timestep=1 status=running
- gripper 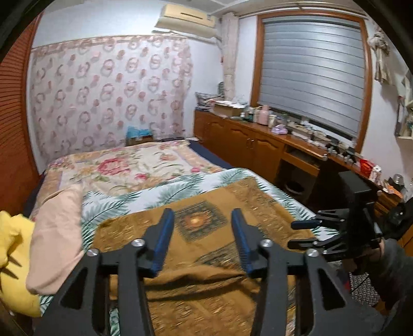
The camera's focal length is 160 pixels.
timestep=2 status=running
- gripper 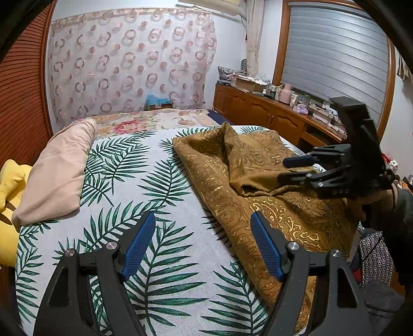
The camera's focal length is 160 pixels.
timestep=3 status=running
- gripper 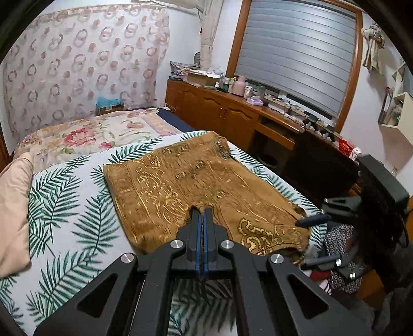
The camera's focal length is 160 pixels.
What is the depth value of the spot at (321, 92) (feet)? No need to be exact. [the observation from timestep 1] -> 4
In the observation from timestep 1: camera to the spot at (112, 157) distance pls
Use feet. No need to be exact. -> 4
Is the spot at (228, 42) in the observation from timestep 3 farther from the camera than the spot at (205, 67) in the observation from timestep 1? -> no
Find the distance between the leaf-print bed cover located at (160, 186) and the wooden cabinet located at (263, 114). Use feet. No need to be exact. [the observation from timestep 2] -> 6
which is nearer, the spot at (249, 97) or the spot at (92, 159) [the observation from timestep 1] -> spot at (92, 159)
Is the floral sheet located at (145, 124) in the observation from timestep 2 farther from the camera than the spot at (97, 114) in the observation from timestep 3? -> no
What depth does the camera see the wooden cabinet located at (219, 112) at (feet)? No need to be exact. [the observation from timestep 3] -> 5
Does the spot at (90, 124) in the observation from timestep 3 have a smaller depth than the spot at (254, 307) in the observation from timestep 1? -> no
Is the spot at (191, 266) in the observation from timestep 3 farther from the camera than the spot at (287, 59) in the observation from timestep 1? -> no
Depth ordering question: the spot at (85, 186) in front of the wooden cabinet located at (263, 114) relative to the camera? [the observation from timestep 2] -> yes
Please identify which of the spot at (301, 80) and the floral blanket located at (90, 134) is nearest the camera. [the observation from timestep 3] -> floral blanket located at (90, 134)
